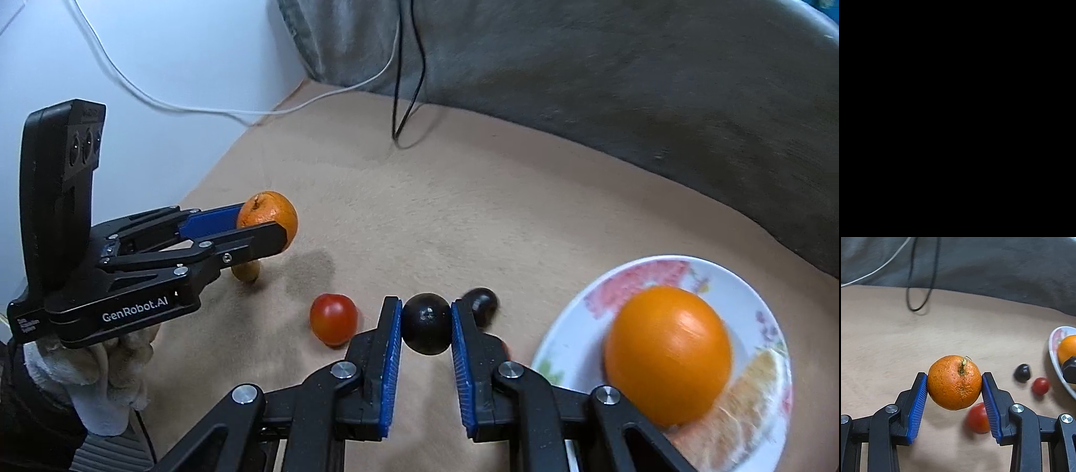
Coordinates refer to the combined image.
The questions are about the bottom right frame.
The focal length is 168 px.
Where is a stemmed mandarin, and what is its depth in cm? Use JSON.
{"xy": [954, 382], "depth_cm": 10.5}
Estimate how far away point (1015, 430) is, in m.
0.07
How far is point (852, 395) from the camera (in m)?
0.15
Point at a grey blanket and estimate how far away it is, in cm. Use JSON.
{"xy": [958, 242], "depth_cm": 24.8}
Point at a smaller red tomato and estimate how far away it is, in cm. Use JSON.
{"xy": [1040, 385], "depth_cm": 19.3}
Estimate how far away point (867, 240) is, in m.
0.22
